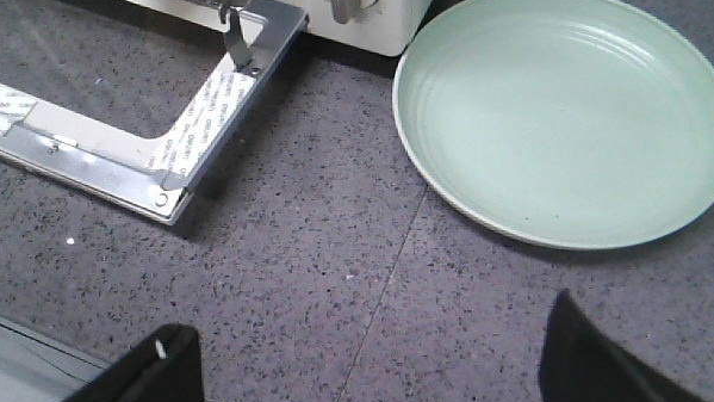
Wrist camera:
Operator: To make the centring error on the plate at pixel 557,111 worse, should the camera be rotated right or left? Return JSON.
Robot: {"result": "left"}
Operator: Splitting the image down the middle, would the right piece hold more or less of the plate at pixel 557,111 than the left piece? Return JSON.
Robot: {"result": "more"}
